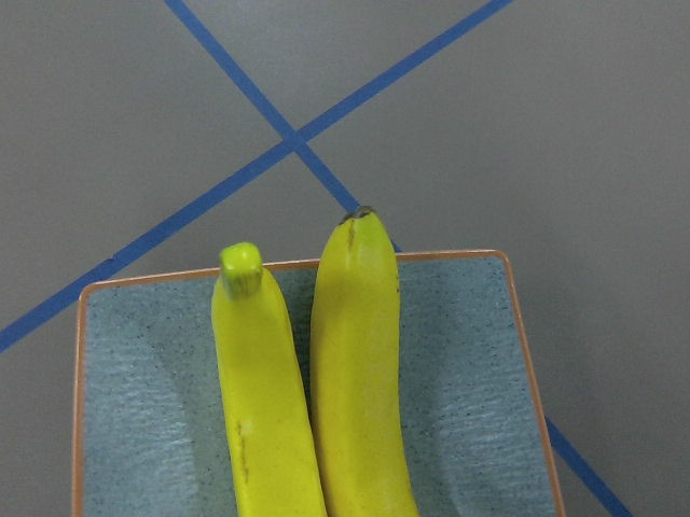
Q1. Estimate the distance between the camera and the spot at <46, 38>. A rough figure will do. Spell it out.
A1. twelve inches

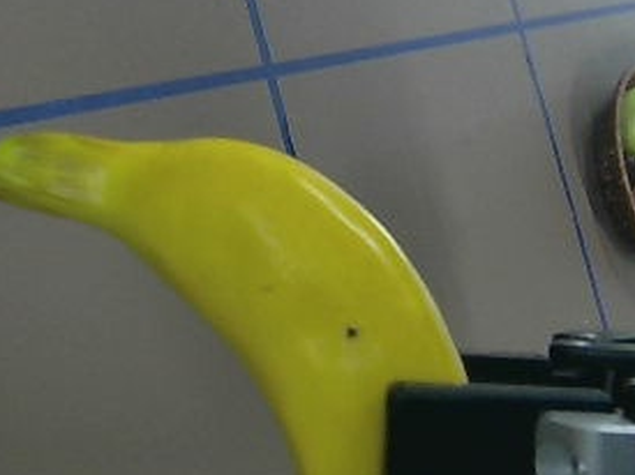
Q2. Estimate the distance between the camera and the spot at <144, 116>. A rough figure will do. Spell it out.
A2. twenty-six inches

